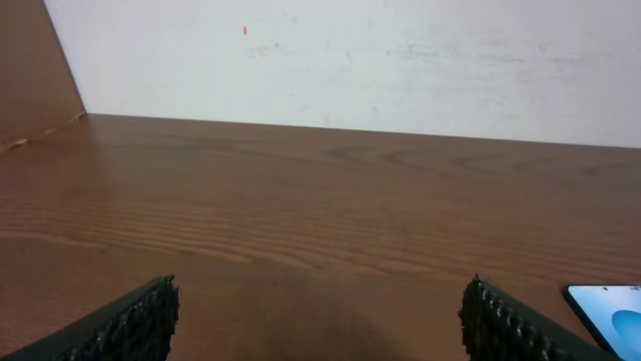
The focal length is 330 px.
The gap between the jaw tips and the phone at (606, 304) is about 322 mm.
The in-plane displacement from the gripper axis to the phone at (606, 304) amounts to 250 mm right and 150 mm down.
